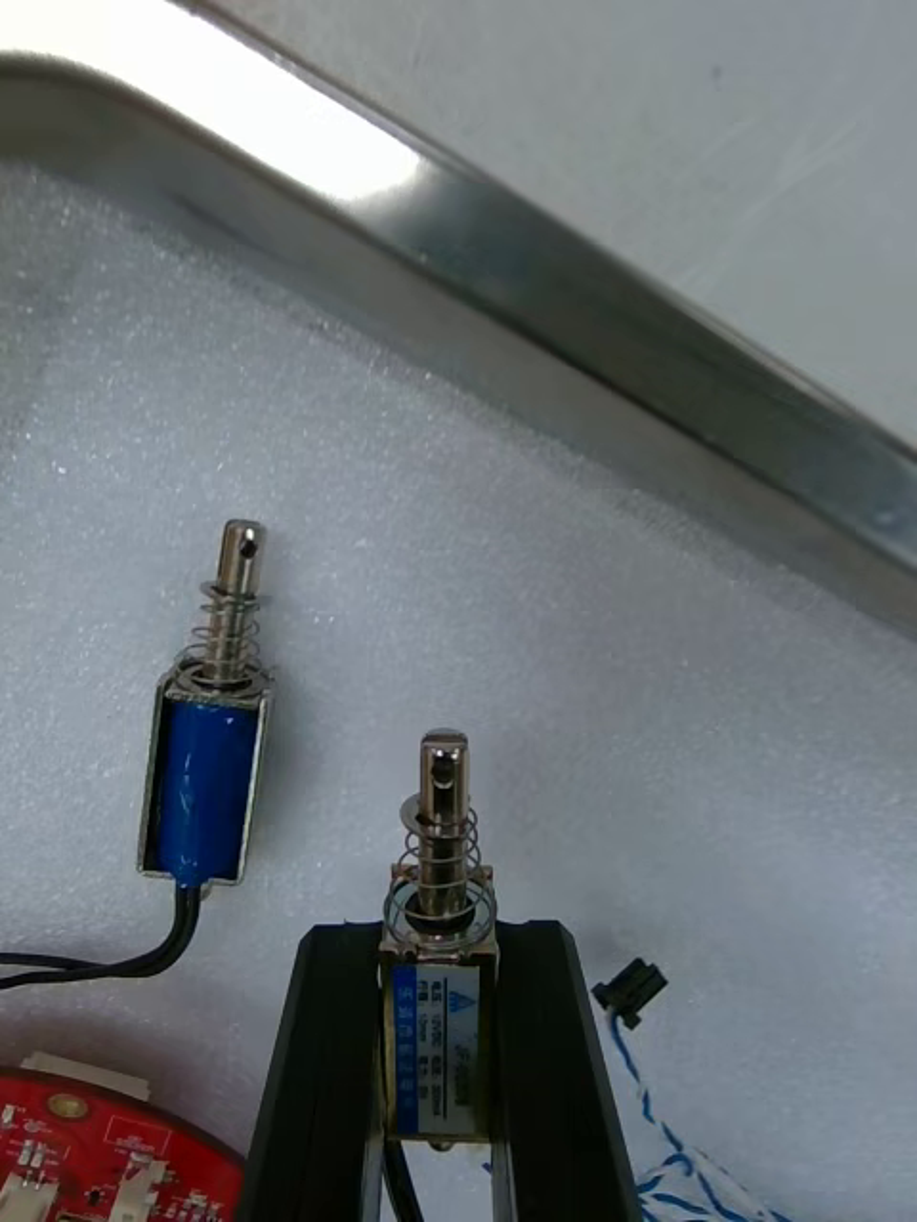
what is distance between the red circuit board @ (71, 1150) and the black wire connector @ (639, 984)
Somewhere around 0.095 metres.

